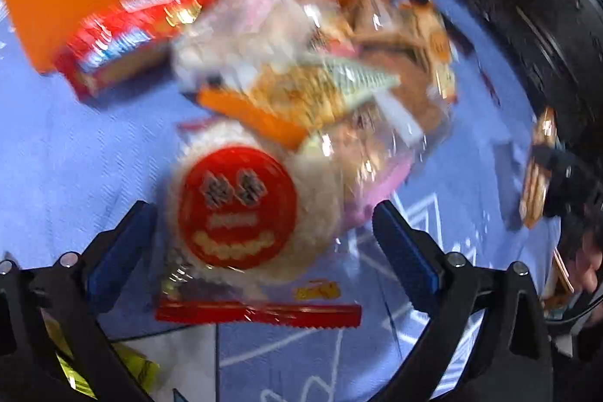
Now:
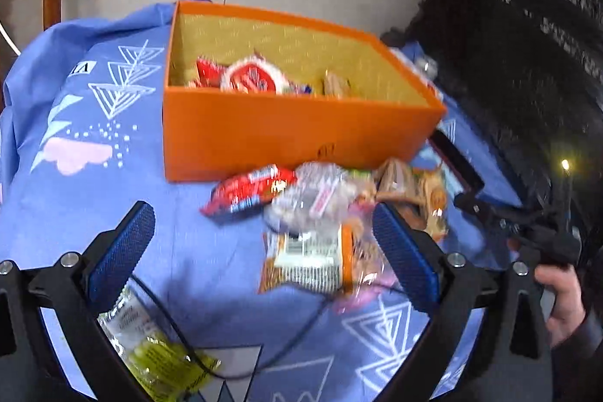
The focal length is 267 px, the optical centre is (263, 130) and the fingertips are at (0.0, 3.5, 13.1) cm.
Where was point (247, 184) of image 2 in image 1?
[119, 15]
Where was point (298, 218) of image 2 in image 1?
[218, 50]
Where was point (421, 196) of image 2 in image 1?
[417, 37]
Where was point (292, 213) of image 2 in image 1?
[207, 45]
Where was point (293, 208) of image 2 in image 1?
[209, 36]
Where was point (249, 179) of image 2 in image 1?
[124, 8]
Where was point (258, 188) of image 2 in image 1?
[143, 21]
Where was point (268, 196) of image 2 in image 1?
[165, 33]
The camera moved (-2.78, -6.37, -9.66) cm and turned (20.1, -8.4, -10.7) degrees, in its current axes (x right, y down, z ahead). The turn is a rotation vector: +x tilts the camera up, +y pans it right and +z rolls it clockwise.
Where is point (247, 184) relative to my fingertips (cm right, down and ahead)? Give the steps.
Match in image 1: (119, 15)
Lens distortion: too large to triangulate
Estimated depth ≈ 21.4 cm
Right of the camera = (x - centre x) × depth / focal length = (247 - 263) × 21.4 / 267 = -1.3 cm
Down from the camera = (y - centre y) × depth / focal length = (184 - 130) × 21.4 / 267 = 4.3 cm
Offset = (right, down, depth) - fingertips = (-1.3, 4.3, 21.4) - (0.0, 3.5, 13.1) = (-1.3, 0.8, 8.3) cm
Is that point where the fingertips would close? no
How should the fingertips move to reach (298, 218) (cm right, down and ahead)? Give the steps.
Match in image 1: (218, 50)
Lens distortion: too large to triangulate
Estimated depth ≈ 21.4 cm
Right of the camera ≈ 2.9 cm
Down from the camera ≈ 7.4 cm
Offset = (right, down, depth) - fingertips = (2.9, 7.4, 21.4) - (0.0, 3.5, 13.1) = (2.9, 3.9, 8.3) cm
Is that point where the fingertips would close? no
